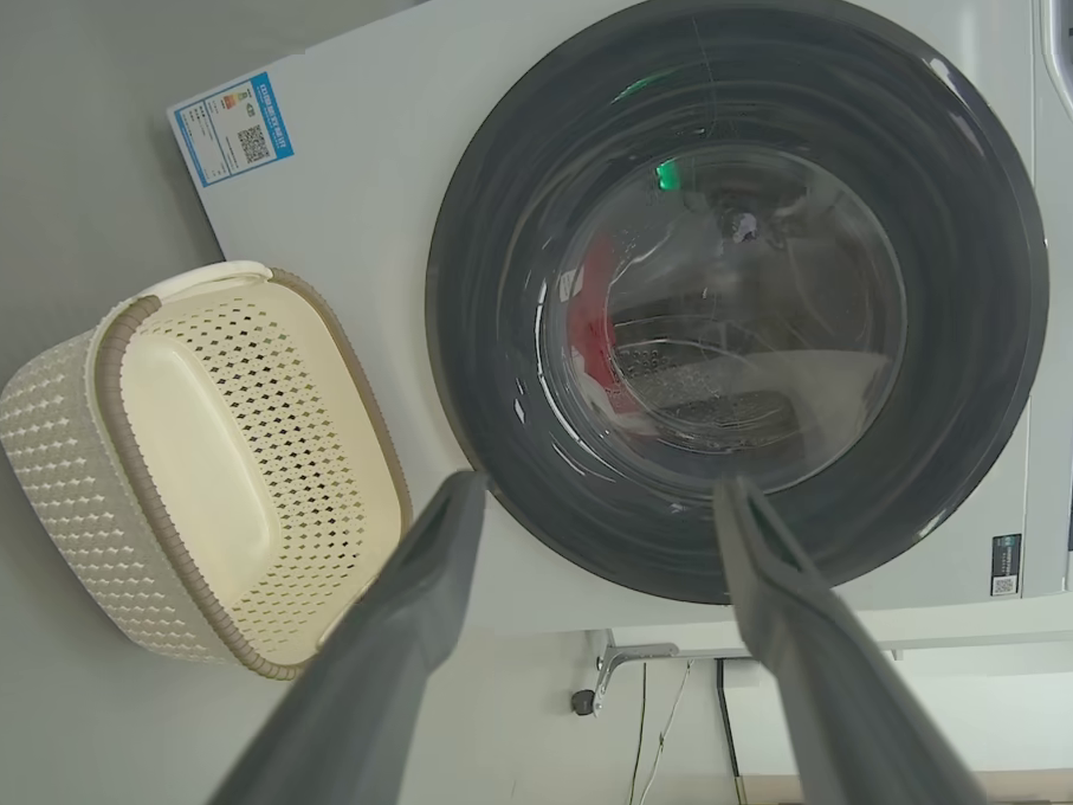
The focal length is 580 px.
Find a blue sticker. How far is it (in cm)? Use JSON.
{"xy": [232, 128], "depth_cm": 41.6}
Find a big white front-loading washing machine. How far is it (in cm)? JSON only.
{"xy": [763, 234], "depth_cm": 43.2}
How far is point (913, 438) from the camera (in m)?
0.416
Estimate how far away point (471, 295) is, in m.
0.413
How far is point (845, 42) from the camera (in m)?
0.319
